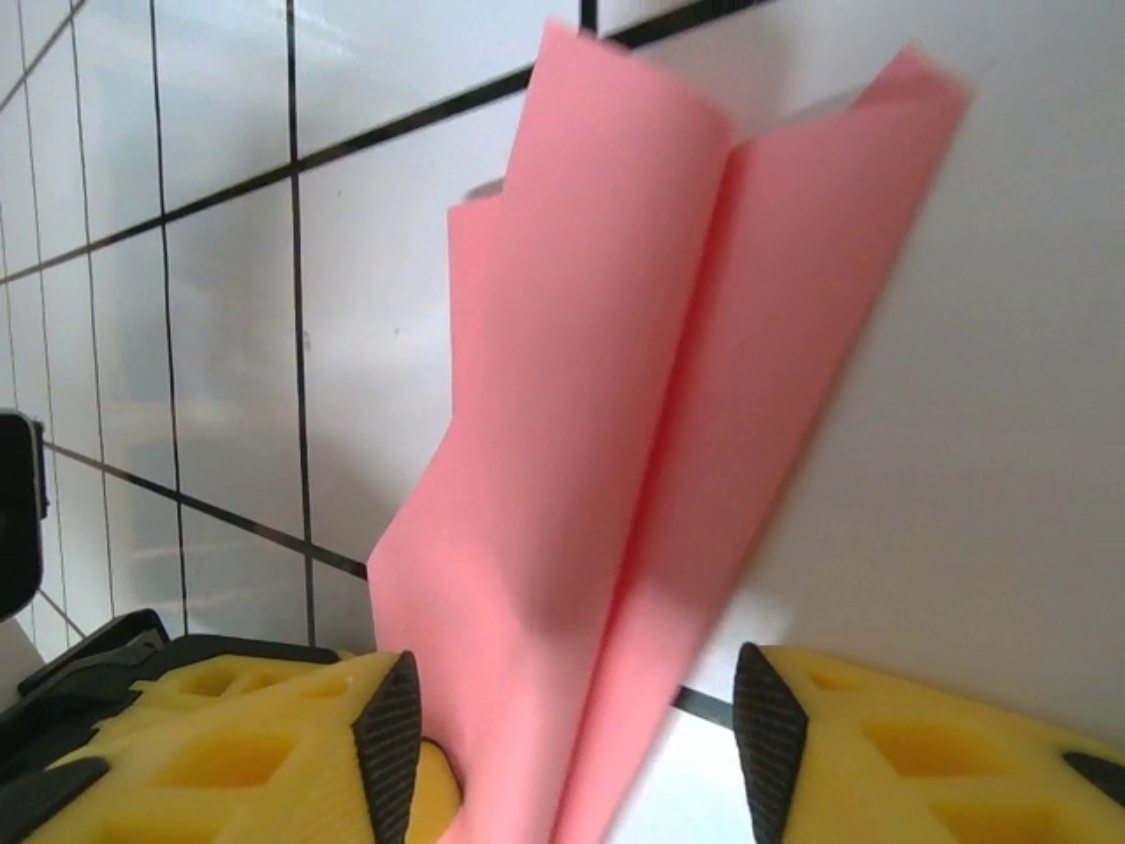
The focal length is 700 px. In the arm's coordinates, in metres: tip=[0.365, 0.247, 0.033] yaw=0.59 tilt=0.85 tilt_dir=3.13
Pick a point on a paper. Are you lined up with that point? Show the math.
Paper: pixel (633, 442)
Where the gripper would land, going straight down: (663, 648)
Error right in the image ≈ -0.001 m
Error up in the image ≈ 0.032 m
Image right, in the arm's axes = (cos(yaw), sin(yaw)) = (cos(0.59), sin(0.59)) = (0.831, 0.556)
Image up, in the arm's axes = (-sin(yaw), cos(yaw)) = (-0.556, 0.831)
Move = error right × image right + error up × image up = -0.001 × (0.831, 0.556) + 0.032 × (-0.556, 0.831) = (-0.019, 0.026) m
Target = tip + move = (0.365, 0.247) + (-0.019, 0.026) = (0.346, 0.273) m
Distance to move = √((-0.019)² + 0.026²) = 0.032 m
Lined up (within 0.02 m)? 0.032 ≥ 0.02, so no
